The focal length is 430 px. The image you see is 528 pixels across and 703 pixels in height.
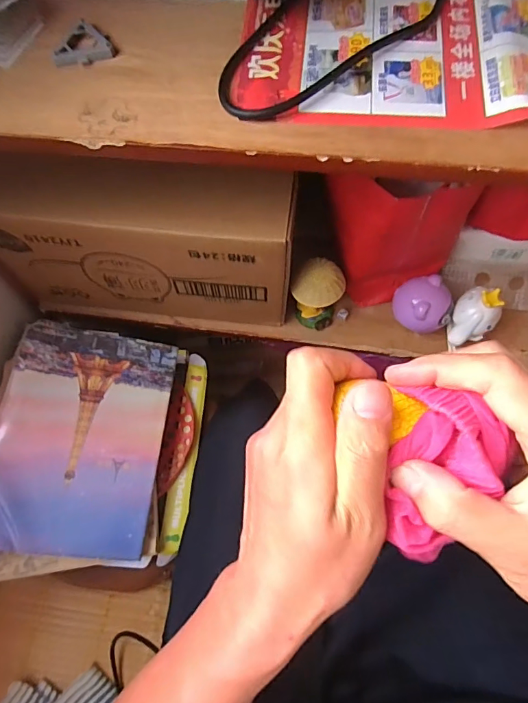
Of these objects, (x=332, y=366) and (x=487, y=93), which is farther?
(x=487, y=93)

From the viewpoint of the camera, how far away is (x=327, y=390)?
0.21m

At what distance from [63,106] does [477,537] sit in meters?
0.39

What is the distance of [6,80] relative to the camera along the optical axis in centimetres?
34.3

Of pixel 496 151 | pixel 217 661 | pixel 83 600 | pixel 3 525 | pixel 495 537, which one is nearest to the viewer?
pixel 495 537

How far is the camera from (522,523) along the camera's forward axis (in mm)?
183

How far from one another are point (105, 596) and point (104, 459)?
0.19 metres

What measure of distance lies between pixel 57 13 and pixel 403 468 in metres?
0.45

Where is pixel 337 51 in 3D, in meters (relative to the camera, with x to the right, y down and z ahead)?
(0.057, -0.231, 0.331)

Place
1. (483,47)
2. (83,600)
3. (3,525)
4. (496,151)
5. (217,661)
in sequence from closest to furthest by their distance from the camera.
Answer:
(217,661) → (496,151) → (483,47) → (3,525) → (83,600)

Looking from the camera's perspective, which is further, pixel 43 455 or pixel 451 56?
pixel 43 455

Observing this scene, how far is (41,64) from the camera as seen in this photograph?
346 millimetres

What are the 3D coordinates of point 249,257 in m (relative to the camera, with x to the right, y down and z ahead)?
(-0.014, -0.096, 0.440)

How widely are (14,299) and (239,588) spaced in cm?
50.5

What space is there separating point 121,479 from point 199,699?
30.0 centimetres

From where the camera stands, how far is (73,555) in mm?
451

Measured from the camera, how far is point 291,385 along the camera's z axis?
0.22 metres

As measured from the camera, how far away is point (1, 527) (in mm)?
440

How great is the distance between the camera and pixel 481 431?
7.73 inches

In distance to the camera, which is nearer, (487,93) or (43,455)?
(487,93)

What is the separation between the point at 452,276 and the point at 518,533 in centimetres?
45.7

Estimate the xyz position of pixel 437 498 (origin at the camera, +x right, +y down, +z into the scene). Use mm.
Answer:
(78, 66, 193)

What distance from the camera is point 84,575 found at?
0.54m
